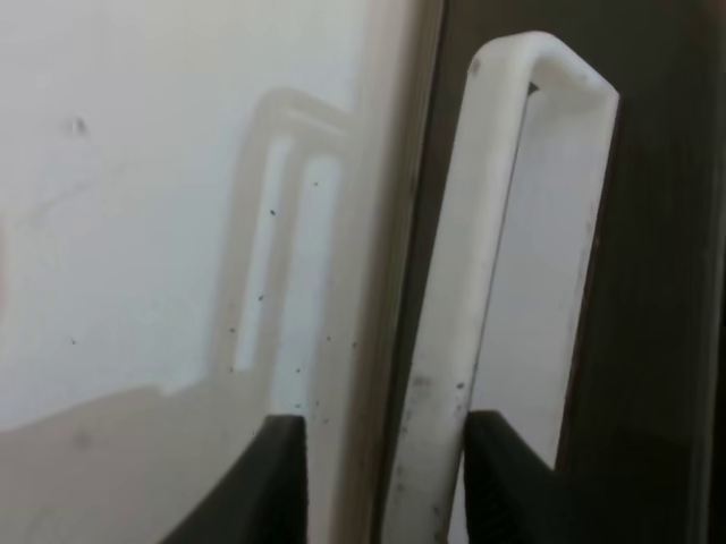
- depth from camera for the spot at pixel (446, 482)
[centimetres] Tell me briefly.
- The spot at pixel (446, 482) appears at a camera distance of 9.2 cm.
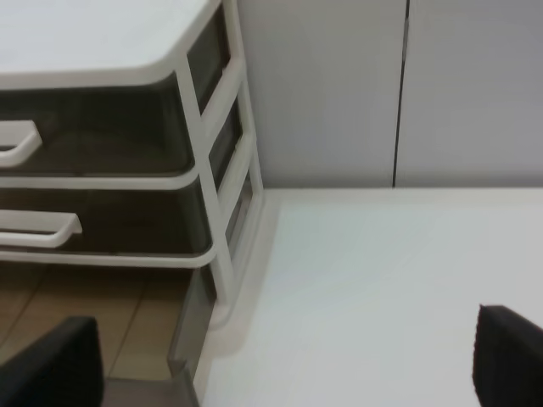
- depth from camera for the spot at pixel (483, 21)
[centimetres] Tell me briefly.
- The spot at pixel (483, 21) appears at a camera distance of 55.9 cm.
